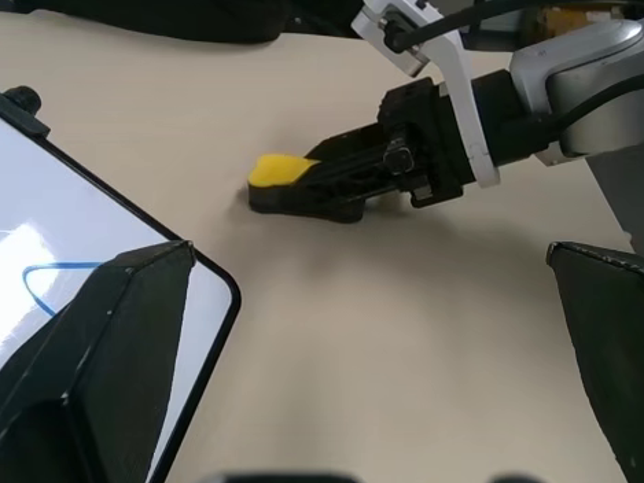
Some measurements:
For the eraser at (282, 170) and the point at (600, 251), how much farther from the camera is the first?
24.9 centimetres.
Give the 3D distance separating the point at (467, 139) and the point at (600, 251).
18.3 centimetres.
Estimate depth: the point at (610, 54).
24.5 centimetres.
The point at (569, 291) or the point at (382, 47), which one's closer?
The point at (569, 291).
Compute the depth of the point at (467, 139) in camera coordinates.
26.3 centimetres.
Who's closer to the camera, the point at (567, 227) or the point at (518, 154)?
The point at (518, 154).
Judging from the image, how far is the point at (567, 227) from the eraser at (282, 170)?
18.6 centimetres.
What distance is there between the point at (382, 47) and the point at (569, 291)?
18.3 centimetres.
